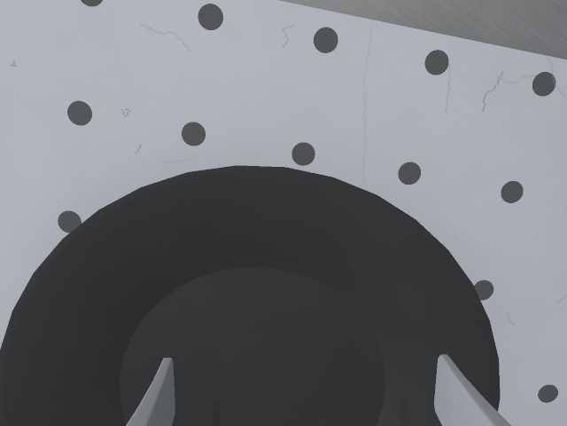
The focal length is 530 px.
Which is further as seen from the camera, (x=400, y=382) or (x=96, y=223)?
(x=400, y=382)

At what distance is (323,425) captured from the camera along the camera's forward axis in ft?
0.665

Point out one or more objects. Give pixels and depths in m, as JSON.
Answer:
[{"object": "plate", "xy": [245, 309], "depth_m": 0.190}]

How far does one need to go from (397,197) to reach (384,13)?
6.1cm

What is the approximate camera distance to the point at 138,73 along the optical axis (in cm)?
17.2

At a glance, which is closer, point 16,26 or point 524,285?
point 16,26

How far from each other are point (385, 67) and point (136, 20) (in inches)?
3.20

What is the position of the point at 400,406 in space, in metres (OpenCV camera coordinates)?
(0.044, 0.072, 0.199)

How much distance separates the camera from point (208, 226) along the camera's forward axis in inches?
6.83

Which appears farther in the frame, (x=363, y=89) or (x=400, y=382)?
(x=400, y=382)

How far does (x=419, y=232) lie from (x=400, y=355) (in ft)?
0.165

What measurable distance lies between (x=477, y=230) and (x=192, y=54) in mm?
115

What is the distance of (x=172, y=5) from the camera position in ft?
0.549

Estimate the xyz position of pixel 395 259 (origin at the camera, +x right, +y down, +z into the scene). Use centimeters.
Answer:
(3.7, 1.5, 17.7)

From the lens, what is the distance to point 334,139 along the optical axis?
0.590 feet

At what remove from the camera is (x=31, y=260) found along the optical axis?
186 millimetres

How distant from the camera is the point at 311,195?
0.168m

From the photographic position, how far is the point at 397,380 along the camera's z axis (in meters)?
0.197
